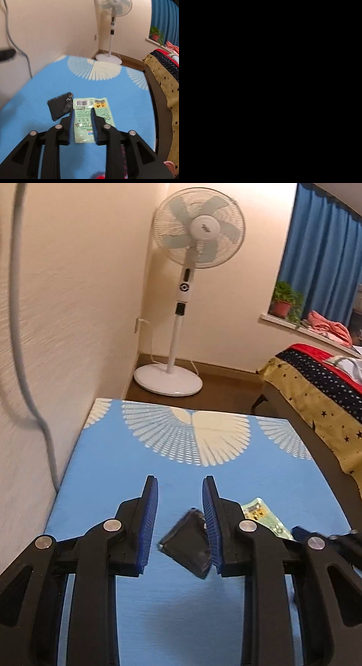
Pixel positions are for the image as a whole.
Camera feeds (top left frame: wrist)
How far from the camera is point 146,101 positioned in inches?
9.24

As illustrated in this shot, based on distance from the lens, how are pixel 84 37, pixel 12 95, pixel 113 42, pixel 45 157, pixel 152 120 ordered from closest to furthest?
pixel 45 157
pixel 152 120
pixel 12 95
pixel 84 37
pixel 113 42

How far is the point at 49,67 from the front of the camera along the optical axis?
0.344 m

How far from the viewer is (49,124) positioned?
0.176 metres

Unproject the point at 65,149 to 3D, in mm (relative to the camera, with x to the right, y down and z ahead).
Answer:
(-48, 126, 140)

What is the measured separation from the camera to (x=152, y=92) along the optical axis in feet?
2.047

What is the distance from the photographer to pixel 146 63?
78.1cm

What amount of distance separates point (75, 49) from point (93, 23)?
504 mm

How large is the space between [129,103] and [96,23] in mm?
1090

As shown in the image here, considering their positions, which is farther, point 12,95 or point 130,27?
point 130,27

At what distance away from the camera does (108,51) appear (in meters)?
1.101

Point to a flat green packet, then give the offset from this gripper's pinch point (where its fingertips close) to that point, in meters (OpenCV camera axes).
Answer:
(82,110), offset (-0.007, 0.014, 0.079)

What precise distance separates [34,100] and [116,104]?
24.5cm

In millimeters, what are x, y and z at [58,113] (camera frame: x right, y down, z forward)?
(-78, 60, 199)

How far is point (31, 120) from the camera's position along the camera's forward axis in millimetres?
173

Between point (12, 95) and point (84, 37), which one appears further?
point (84, 37)

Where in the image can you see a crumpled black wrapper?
[60,106]

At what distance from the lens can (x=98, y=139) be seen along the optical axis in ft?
0.216

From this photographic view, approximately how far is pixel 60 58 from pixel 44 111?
0.310 metres
